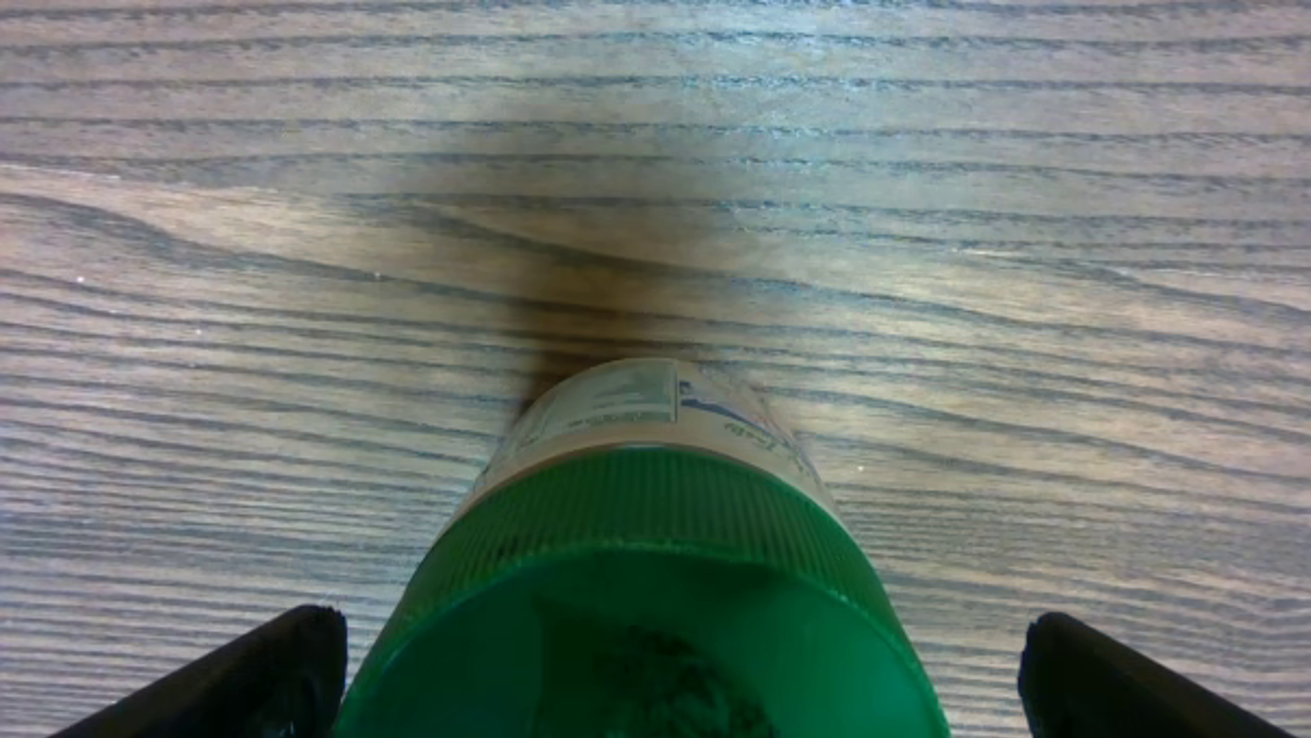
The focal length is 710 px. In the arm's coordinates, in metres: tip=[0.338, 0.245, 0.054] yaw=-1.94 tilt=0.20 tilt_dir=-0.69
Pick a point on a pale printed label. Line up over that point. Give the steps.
Pale printed label: at (639, 402)
Where the gripper would land: (671, 484)
Offset right in the picture ≈ -0.006 m
Offset up in the picture ≈ 0.028 m
Picture right, in the arm's axes = (cos(yaw), sin(yaw)) = (cos(-1.94), sin(-1.94)) = (-0.361, -0.933)
Picture up, in the arm's axes = (-sin(yaw), cos(yaw)) = (0.933, -0.361)
Move = offset right * picture right + offset up * picture up = -0.006 * (-0.361, -0.933) + 0.028 * (0.933, -0.361) = (0.028, -0.005) m
Goal = tip + move = (0.338, 0.245) + (0.028, -0.005) = (0.366, 0.240) m
Length of the move = sqrt(0.028^2 + (-0.005)^2) = 0.028 m
Lined up already (within 0.02 m)? 0.028 >= 0.02, so no
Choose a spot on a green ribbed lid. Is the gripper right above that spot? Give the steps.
Green ribbed lid: at (643, 632)
Where the gripper would land: (671, 484)
Offset right in the picture ≈ -0.005 m
Offset up in the picture ≈ 0.016 m (measured parallel to the ground, though from here the point appears below the landing spot)
Picture right, in the arm's axes = (cos(yaw), sin(yaw)) = (cos(-1.94), sin(-1.94)) = (-0.361, -0.933)
Picture up, in the arm's axes = (-sin(yaw), cos(yaw)) = (0.933, -0.361)
Move = offset right * picture right + offset up * picture up = -0.005 * (-0.361, -0.933) + 0.016 * (0.933, -0.361) = (0.017, -0.001) m
Goal = tip + move = (0.338, 0.245) + (0.017, -0.001) = (0.355, 0.244) m
Length of the move = sqrt(0.017^2 + (-0.001)^2) = 0.017 m
Lined up (within 0.02 m)? 0.017 < 0.02, so yes
